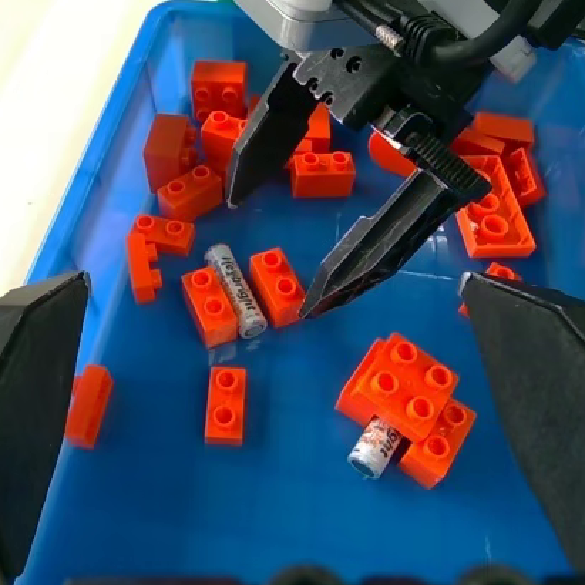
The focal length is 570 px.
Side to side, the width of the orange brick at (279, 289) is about 0.02 m.
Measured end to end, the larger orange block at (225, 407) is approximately 0.03 m.
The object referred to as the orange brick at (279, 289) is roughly 0.03 m long.
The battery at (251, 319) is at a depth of 0.24 m.
